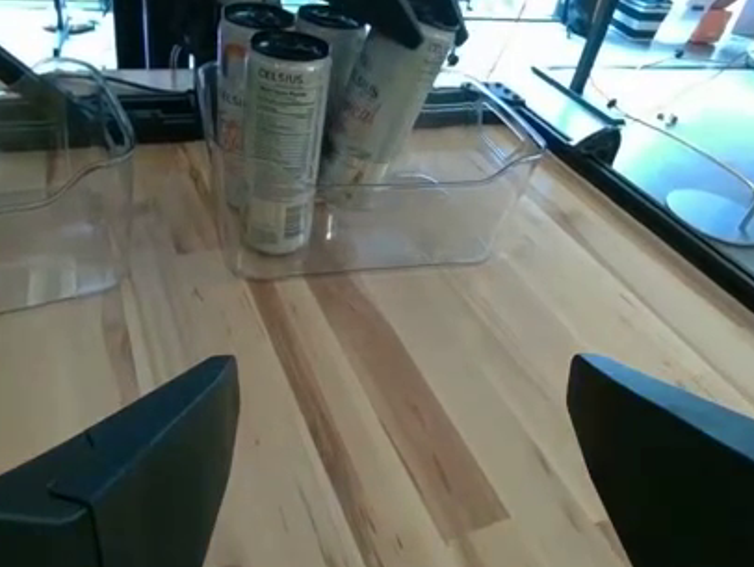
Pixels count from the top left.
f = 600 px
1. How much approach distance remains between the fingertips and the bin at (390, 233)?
about 0.372 metres
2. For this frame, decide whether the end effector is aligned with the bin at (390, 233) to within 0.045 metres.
no
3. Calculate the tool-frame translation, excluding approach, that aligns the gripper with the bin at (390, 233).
0.019 metres right, then 0.083 metres down
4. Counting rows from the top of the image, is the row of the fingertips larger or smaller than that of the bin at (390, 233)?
larger
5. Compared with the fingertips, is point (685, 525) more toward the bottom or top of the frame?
bottom
